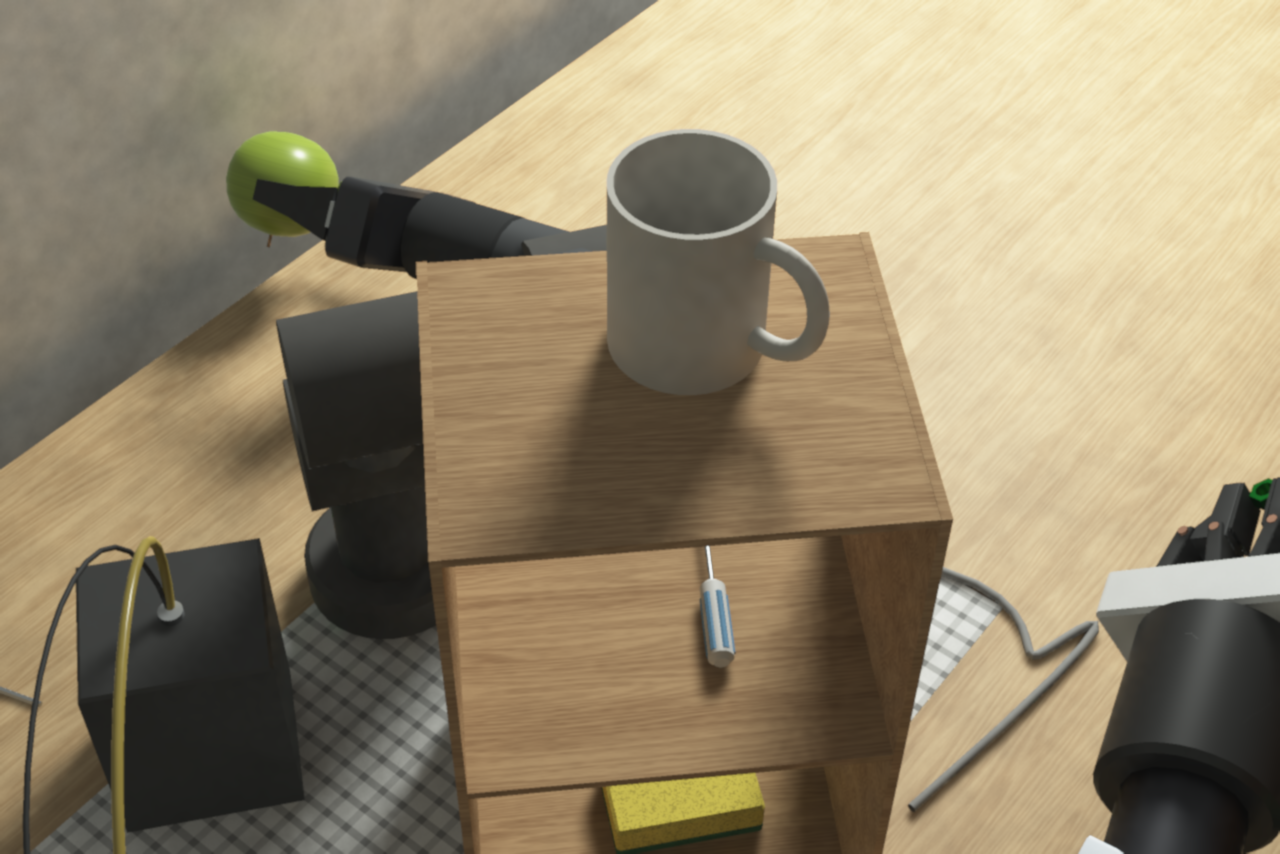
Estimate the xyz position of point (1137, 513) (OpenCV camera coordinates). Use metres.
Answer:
(0.350, 0.061, 1.285)

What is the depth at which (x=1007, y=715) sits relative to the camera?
3.816 ft

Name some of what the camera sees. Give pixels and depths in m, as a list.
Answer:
- screwdriver (716, 618): 0.964 m

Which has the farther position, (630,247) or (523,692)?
(523,692)

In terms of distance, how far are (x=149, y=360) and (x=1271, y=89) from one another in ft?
3.265

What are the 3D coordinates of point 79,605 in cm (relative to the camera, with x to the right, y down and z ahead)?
(-32.1, 10.2, 104.6)

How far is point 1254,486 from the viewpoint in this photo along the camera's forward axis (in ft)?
2.728

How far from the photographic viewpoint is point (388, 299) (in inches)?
39.31

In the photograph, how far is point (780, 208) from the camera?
4.931 ft

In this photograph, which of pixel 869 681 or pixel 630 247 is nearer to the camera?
pixel 630 247

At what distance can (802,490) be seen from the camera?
798 millimetres

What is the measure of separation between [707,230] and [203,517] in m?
0.560

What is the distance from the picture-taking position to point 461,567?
3.292ft

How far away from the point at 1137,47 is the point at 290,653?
0.959m

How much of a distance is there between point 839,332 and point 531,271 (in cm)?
15.3

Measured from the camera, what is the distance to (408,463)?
3.621 feet

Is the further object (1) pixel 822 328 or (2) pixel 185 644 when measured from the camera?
(2) pixel 185 644

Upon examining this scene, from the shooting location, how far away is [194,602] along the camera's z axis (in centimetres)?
104.8
